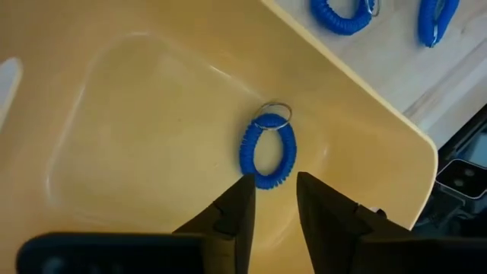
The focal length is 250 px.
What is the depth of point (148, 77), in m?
0.136
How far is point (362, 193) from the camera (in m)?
0.176
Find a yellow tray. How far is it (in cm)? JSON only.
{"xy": [153, 73], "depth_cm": 13.6}
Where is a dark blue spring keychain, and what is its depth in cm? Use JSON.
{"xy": [268, 121], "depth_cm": 17.1}
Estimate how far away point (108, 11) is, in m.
0.118
